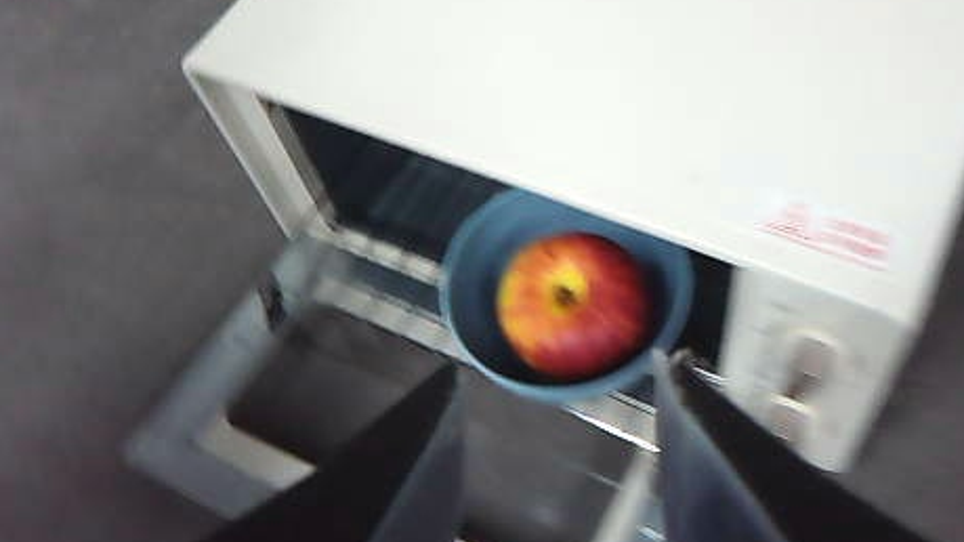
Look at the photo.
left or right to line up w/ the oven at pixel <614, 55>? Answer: right
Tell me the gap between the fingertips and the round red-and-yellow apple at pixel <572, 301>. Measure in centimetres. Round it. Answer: about 31 cm
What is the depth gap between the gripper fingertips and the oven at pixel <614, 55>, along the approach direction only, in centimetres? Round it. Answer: about 32 cm
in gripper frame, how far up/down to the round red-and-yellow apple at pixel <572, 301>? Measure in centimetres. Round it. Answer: down by 13 cm
